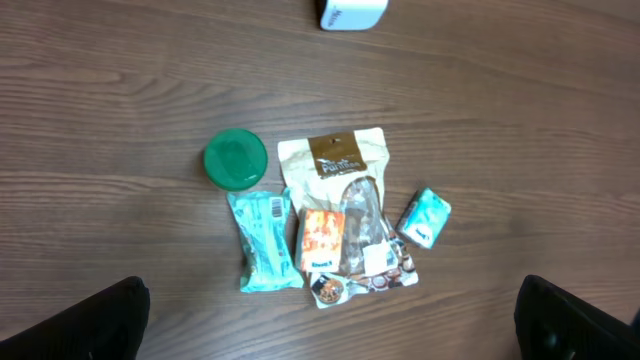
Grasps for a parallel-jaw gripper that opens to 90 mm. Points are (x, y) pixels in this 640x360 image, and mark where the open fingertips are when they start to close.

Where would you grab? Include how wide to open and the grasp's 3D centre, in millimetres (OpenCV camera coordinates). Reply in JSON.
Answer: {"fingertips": [[197, 146], [270, 178]], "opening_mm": 86, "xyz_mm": [-96, -20, 364]}

